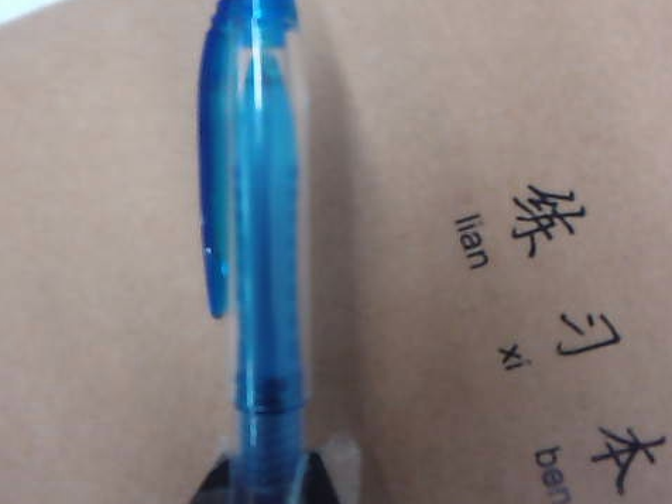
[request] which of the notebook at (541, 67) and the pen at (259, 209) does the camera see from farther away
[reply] notebook
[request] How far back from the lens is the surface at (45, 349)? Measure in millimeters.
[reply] 129
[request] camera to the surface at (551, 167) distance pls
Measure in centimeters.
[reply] 12.2
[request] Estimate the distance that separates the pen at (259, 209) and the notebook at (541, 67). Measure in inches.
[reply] 2.5
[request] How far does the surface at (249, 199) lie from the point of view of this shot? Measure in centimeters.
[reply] 10.0
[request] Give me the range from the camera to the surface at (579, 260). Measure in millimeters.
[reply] 121
